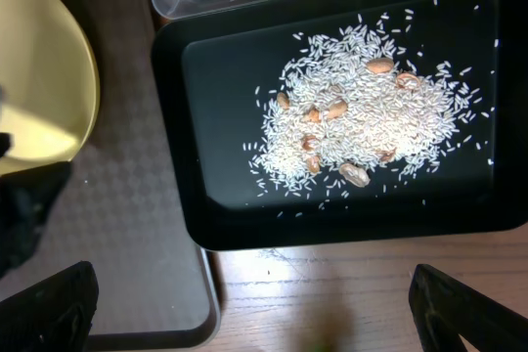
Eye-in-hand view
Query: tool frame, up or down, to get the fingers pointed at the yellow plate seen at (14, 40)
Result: up
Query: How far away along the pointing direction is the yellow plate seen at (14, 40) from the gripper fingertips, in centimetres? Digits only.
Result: 24.1
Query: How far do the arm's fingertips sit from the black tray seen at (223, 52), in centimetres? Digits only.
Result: 22.2
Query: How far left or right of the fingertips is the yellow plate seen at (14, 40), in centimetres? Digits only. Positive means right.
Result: -21.8
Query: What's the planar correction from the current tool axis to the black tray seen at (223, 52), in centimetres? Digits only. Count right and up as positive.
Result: (-2.3, 5.4)
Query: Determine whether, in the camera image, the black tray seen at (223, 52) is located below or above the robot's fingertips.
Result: above
